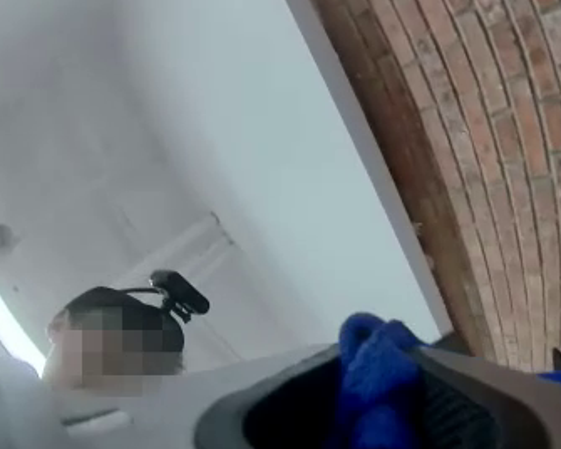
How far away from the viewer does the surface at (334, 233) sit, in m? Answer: 0.908 meters
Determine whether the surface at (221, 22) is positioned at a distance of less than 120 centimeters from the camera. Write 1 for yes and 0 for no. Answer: 1
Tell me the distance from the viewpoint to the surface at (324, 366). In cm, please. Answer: 8.6 centimeters
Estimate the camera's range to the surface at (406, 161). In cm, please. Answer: 67.0 centimeters
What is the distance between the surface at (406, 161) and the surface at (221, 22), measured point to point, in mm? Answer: 761 millimeters
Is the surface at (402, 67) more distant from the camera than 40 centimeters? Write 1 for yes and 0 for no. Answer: 1
